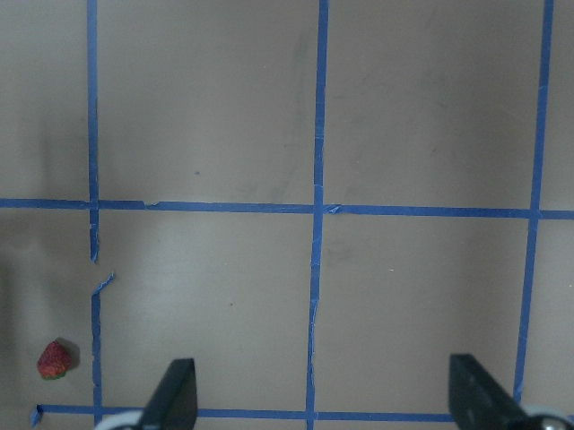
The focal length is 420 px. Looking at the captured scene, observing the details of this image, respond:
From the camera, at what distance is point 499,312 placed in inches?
18.33

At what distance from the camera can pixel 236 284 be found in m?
0.462

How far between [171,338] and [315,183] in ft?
0.775

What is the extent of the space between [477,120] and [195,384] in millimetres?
414

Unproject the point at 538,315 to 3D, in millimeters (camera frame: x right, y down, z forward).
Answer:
(281, 112, 466)

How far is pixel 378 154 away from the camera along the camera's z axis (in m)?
0.449

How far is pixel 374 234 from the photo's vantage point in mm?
458

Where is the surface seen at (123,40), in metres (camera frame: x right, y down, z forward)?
(-0.174, -0.186, 0.438)

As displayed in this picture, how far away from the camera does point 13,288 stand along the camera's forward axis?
1.516ft

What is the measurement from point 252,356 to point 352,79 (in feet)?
1.063

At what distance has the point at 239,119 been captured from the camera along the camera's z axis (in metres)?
0.446

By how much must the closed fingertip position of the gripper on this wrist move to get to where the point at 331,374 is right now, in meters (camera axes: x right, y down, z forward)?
(0.037, 0.121, 0.312)

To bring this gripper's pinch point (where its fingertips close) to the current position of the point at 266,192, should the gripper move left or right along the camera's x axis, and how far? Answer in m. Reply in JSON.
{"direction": "left", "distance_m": 0.036}

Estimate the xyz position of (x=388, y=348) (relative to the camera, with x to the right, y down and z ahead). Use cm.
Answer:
(11.3, 15.0, 46.9)

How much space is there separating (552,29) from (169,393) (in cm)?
51.0

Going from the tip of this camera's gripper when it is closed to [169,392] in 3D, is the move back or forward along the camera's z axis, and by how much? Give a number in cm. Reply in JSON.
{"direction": "back", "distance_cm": 3.9}

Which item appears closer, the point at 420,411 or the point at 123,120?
the point at 123,120

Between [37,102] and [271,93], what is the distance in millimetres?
251

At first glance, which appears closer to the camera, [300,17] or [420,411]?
[300,17]

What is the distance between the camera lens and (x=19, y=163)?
1.473 ft

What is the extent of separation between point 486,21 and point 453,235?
0.751ft

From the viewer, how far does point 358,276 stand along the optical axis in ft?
1.516

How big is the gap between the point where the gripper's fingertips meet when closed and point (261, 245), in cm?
30.2

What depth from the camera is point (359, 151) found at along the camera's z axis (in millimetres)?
449
